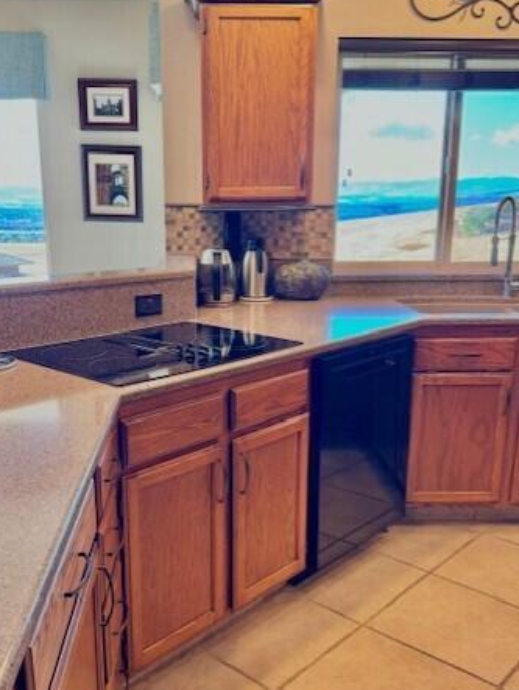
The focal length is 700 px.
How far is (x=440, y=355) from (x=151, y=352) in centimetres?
131

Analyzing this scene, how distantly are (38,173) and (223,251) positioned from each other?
2254mm

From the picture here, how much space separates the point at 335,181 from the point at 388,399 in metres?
1.16

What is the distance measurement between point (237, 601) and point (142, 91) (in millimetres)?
3488

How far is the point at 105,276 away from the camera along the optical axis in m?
2.45

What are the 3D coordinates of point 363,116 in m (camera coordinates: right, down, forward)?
(0.50, -1.09, 3.45)

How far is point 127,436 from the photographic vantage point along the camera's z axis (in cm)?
180

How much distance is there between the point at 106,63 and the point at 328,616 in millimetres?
3695

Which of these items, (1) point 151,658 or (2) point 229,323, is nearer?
(1) point 151,658

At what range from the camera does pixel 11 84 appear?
177 inches

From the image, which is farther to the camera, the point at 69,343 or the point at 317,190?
the point at 317,190

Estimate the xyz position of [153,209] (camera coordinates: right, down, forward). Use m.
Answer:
(-0.71, -0.90, 4.71)

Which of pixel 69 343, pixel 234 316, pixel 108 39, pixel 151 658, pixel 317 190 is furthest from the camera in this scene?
pixel 108 39

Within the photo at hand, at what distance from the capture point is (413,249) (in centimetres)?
363

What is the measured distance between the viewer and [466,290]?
357cm

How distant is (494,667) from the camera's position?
213 centimetres

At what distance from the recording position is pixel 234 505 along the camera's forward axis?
7.10 ft

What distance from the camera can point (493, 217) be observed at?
3626 mm

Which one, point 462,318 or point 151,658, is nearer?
point 151,658

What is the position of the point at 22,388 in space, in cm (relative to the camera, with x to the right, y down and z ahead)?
(-61, 11, 178)

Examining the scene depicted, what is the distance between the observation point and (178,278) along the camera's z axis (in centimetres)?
270

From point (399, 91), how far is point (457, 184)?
54 cm

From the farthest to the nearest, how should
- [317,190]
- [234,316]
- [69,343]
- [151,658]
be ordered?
[317,190]
[234,316]
[69,343]
[151,658]
